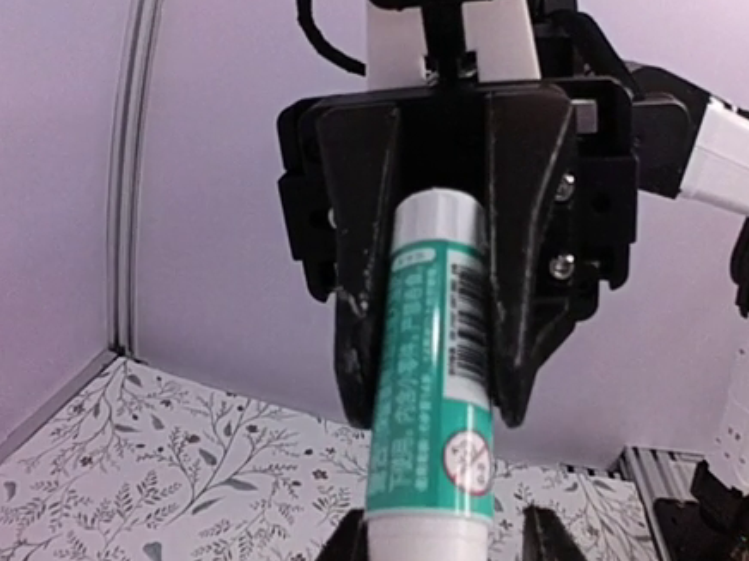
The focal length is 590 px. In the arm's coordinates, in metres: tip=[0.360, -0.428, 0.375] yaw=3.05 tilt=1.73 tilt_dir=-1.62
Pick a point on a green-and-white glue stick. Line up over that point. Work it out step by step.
Green-and-white glue stick: at (428, 414)
Where the gripper would land: (451, 530)
Error right in the image ≈ -0.010 m
Error up in the image ≈ -0.005 m (measured in the arm's xy plane; from this camera angle, the point appears above the landing spot)
Image right, in the arm's axes = (cos(yaw), sin(yaw)) = (cos(3.05), sin(3.05)) = (-0.996, 0.091)
Image up, in the arm's axes = (-sin(yaw), cos(yaw)) = (-0.091, -0.996)
Move = error right × image right + error up × image up = -0.010 × (-0.996, 0.091) + (-0.005) × (-0.091, -0.996) = (0.010, 0.004) m
Target = tip + move = (0.360, -0.428) + (0.010, 0.004) = (0.370, -0.424) m
Length of the move = √(0.010² + 0.004²) = 0.011 m
Already lined up (within 0.02 m)? 0.011 < 0.02, so yes
